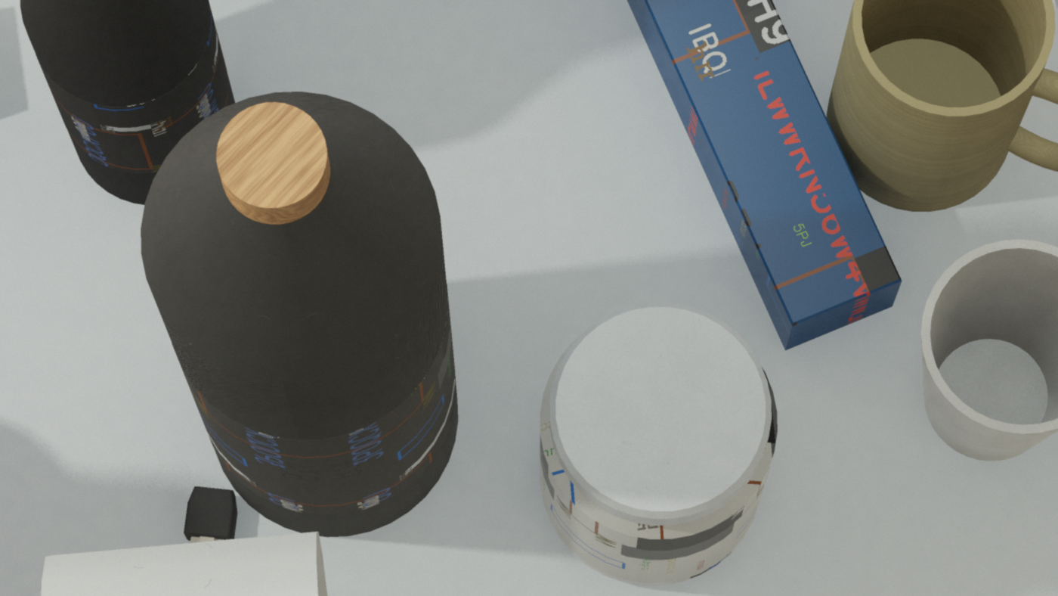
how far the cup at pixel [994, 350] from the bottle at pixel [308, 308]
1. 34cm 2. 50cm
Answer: 1
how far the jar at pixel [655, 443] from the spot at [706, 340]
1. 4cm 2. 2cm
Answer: 1
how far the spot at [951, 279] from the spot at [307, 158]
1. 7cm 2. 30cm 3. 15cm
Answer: 2
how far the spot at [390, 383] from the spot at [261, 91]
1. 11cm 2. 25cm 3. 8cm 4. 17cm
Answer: 2
